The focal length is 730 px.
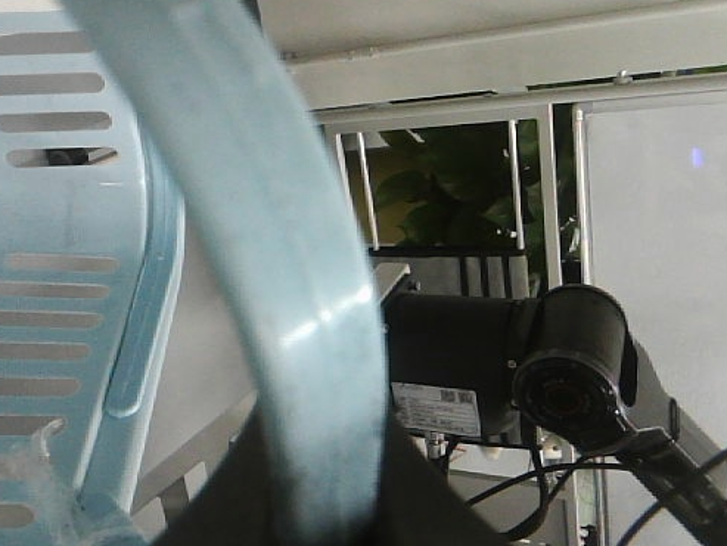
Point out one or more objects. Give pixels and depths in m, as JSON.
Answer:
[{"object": "handle", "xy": [304, 270], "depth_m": 0.077}]

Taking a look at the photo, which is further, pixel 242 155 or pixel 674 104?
pixel 674 104

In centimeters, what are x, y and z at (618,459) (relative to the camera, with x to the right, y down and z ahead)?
(14.4, 10.5, 42.9)

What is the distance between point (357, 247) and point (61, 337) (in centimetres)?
23.4

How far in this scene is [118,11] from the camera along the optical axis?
68mm

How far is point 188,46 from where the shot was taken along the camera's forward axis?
0.070 meters

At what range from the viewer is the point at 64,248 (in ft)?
0.989

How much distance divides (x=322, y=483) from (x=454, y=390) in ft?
1.179

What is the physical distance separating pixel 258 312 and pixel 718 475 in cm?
35.1

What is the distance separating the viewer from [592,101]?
1045mm

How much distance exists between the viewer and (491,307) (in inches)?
17.59

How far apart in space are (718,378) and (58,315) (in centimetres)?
114.0

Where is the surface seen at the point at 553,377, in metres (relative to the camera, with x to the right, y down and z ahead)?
(0.102, 0.056, 0.402)

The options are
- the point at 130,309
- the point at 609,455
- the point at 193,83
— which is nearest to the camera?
the point at 193,83

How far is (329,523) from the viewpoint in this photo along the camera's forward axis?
0.273 ft

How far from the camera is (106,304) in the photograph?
0.292 meters

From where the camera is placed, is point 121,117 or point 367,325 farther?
point 121,117

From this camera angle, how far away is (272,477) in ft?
0.269
